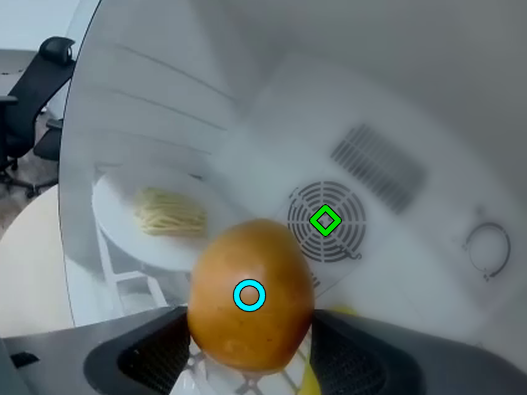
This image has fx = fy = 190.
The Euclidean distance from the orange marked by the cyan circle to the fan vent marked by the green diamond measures 12.5 cm.
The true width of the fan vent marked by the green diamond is 7.8 cm.
